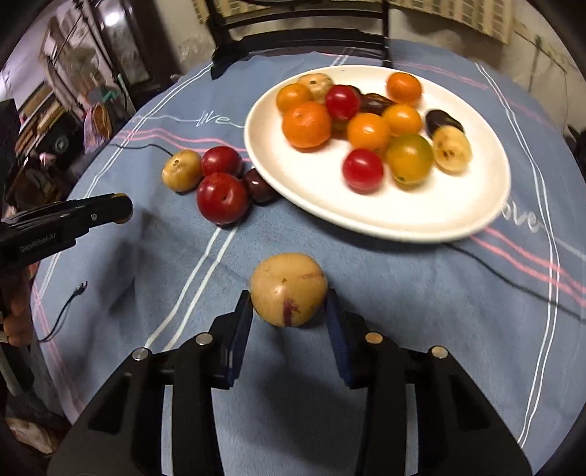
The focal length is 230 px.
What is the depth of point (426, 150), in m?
0.13
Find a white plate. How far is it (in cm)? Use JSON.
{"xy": [450, 207], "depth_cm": 14.0}
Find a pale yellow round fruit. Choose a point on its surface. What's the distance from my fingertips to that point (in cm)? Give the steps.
Where the fingertips would meet: at (292, 301), depth ~ 12.9 cm
Pale yellow round fruit: at (288, 283), depth ~ 10.2 cm
Forward = object depth - fingertip depth = 10.2 - 12.9 = -2.7 cm
Right of the fingertips ~ -0.2 cm
Down from the fingertips ~ -1.6 cm
Distance = sqrt(forward**2 + right**2 + down**2) = sqrt((-2.7)**2 + (-0.2)**2 + (-1.6)**2) = 3.1 cm
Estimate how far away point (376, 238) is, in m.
0.15
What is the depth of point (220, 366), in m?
0.07
